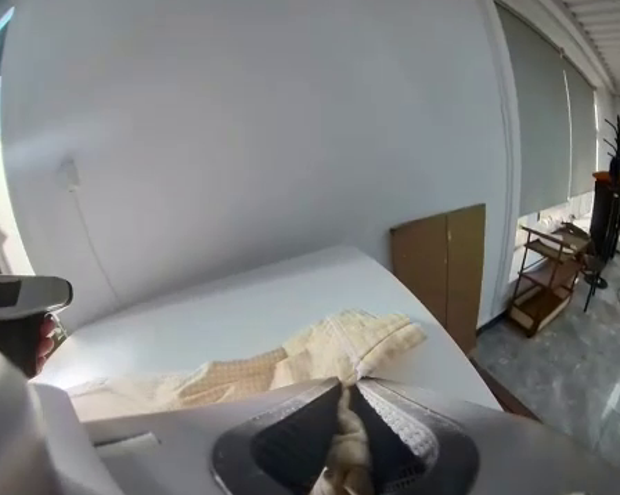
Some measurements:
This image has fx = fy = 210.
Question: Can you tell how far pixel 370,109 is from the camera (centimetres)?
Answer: It's roughly 66.1 centimetres from the lens.

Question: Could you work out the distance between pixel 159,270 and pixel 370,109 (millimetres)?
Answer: Looks like 903 millimetres.

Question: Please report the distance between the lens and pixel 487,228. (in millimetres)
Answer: It's roughly 903 millimetres from the lens.

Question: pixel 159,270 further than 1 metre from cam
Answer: No

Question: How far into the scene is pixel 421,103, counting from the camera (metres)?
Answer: That's 0.678 metres.

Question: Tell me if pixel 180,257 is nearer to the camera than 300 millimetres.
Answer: No

